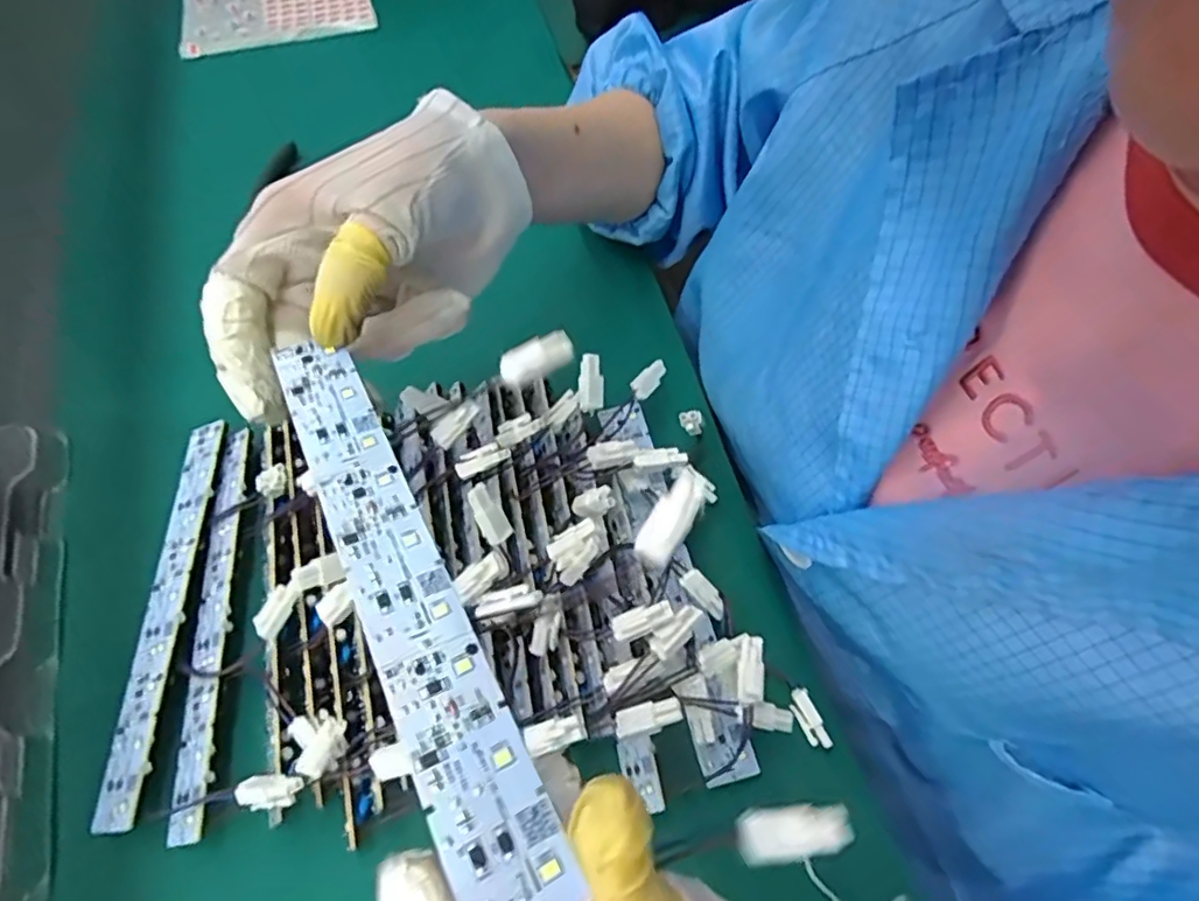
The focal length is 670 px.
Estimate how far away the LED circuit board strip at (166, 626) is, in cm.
32.2
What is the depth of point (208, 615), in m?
0.316
